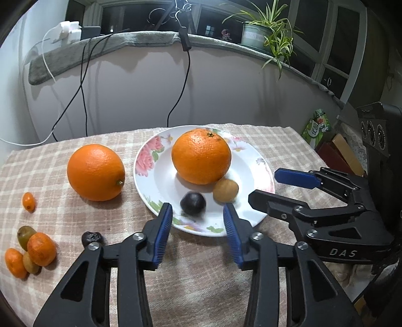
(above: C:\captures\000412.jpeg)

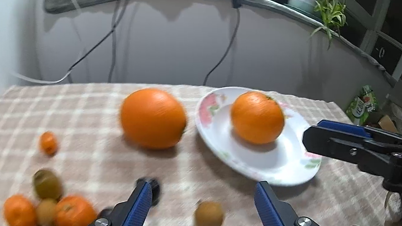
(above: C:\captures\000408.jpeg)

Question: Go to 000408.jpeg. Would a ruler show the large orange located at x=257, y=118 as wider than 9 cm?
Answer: No.

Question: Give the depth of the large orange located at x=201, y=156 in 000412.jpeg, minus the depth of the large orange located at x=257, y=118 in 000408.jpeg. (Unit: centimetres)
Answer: -5.2 cm.

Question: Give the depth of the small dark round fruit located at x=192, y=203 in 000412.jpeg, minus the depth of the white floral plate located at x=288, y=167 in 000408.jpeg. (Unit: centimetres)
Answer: -7.8 cm.

